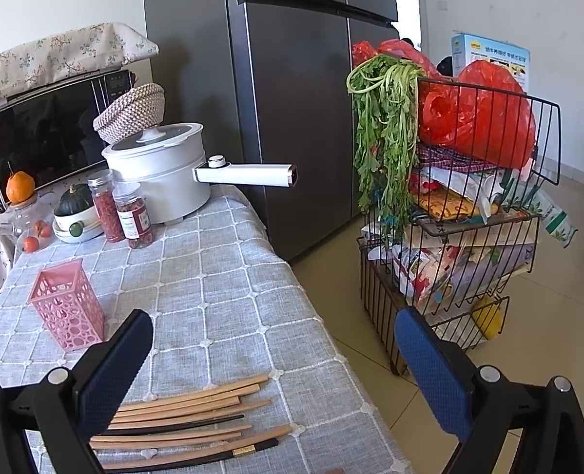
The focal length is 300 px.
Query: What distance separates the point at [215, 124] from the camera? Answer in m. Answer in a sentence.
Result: The distance from the camera to the point at [215, 124] is 0.785 m.
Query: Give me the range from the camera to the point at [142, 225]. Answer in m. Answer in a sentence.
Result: Measured from the camera, the point at [142, 225] is 0.524 m away.
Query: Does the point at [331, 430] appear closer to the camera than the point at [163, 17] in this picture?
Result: yes
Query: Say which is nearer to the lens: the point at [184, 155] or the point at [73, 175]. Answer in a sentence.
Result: Of the point at [73, 175] and the point at [184, 155], the one nearer the lens is the point at [184, 155].
